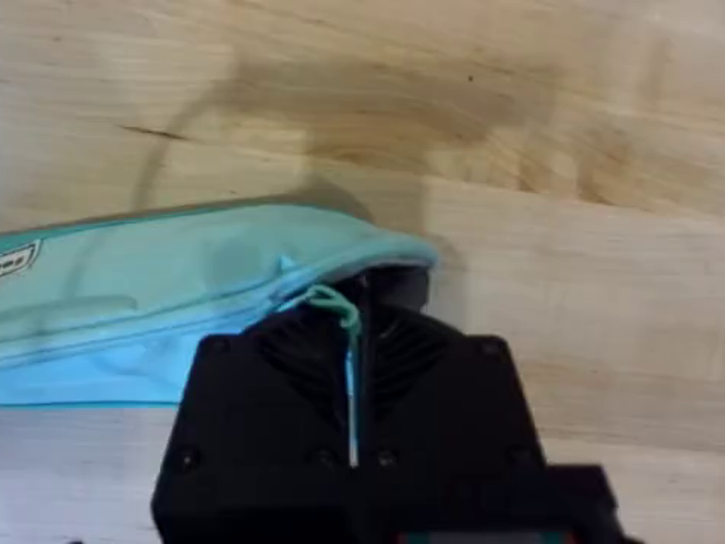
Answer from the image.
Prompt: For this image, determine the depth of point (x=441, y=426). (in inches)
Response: 5.0 in

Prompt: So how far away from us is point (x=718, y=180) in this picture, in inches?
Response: 12.1 in

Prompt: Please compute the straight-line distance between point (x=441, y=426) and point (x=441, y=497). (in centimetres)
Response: 2.5 cm

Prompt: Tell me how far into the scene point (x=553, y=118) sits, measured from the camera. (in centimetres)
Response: 28.7 cm

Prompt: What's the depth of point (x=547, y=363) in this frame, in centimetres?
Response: 31.7 cm

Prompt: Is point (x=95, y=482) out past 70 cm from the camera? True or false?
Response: false

